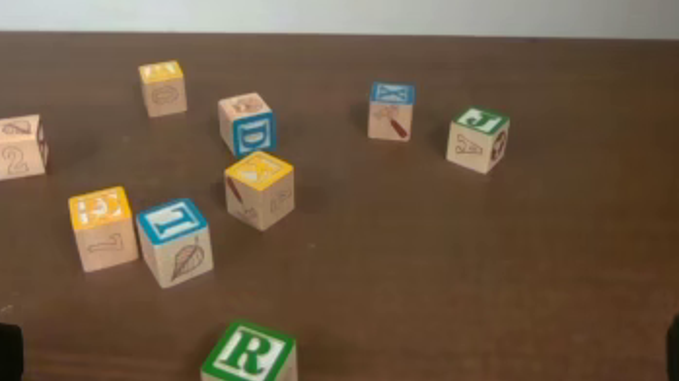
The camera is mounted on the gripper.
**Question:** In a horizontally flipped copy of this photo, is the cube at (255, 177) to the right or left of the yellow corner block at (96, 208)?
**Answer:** left

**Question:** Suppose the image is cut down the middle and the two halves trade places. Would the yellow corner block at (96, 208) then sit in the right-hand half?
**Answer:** yes

